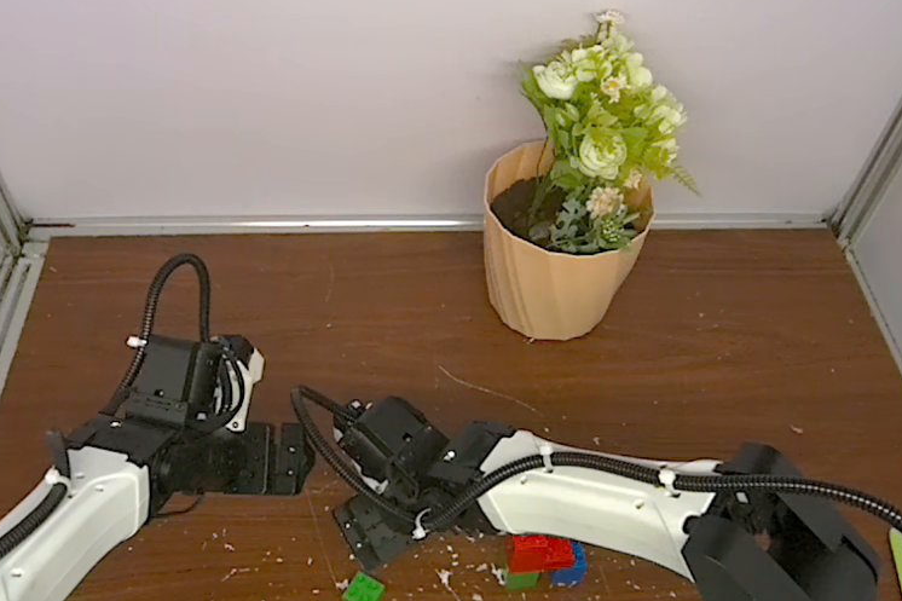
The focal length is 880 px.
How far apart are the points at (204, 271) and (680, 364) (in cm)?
61.9
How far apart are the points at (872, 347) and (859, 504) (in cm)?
75.0
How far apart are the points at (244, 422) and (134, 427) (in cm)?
16.0
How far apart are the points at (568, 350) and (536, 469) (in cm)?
50.3
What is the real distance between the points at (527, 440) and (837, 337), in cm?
68.4
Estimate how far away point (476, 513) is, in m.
0.657
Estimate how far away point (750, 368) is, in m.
1.076
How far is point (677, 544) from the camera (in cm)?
52.2
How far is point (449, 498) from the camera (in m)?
0.668
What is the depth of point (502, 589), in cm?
90.2
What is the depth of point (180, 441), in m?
0.673
